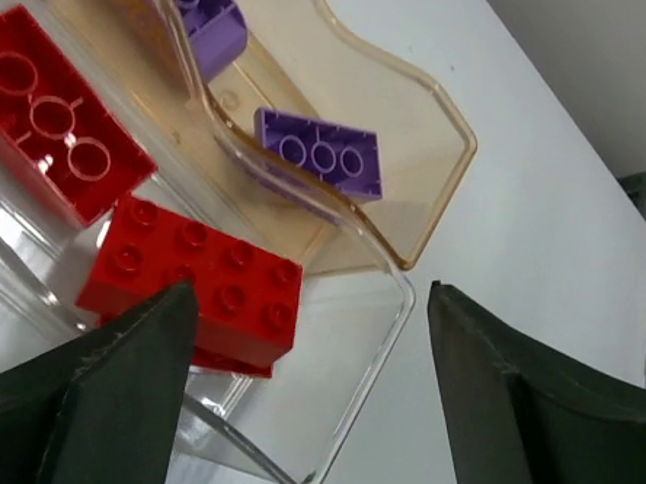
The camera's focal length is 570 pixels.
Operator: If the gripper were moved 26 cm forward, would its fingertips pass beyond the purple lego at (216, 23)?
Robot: Yes.
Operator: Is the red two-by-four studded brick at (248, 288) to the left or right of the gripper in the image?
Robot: left
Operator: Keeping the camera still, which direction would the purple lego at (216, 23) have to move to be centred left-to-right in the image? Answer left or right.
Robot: right
